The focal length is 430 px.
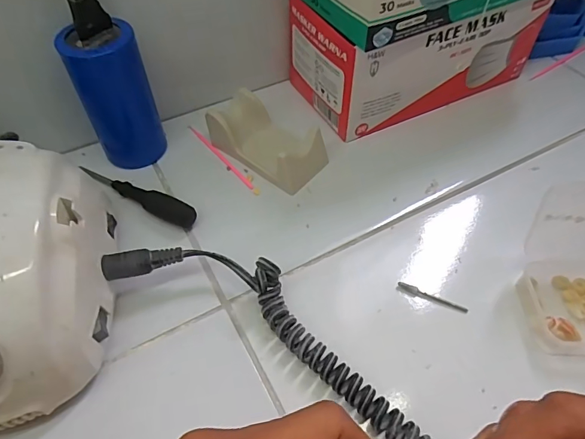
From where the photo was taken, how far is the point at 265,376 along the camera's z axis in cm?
24.8

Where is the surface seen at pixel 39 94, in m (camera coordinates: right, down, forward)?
(-0.212, -0.105, 0.359)

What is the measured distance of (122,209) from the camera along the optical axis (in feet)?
1.046

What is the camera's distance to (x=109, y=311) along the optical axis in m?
0.256

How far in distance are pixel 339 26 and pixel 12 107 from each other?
0.880ft

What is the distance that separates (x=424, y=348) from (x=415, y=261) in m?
0.060

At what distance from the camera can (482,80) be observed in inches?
15.16

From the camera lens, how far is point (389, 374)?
0.242 metres

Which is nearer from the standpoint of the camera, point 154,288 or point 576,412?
point 576,412

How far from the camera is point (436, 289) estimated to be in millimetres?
277

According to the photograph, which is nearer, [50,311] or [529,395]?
[50,311]

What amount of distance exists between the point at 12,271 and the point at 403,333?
214 millimetres

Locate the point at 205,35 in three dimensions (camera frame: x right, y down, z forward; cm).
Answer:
(-8.5, -18.0, 42.0)

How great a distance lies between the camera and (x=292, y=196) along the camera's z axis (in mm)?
329

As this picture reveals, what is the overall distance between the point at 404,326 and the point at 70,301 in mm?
189

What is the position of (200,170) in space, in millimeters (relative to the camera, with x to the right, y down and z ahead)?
(-75, -40, 349)

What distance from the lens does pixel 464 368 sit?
249mm

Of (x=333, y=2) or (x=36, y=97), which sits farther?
(x=36, y=97)

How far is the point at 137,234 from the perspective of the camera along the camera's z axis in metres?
0.307

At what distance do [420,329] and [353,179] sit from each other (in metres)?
0.134

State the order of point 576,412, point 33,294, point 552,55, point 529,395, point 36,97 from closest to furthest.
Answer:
point 576,412, point 33,294, point 529,395, point 36,97, point 552,55

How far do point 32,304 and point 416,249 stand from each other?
0.231m

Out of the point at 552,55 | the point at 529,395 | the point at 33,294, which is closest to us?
the point at 33,294
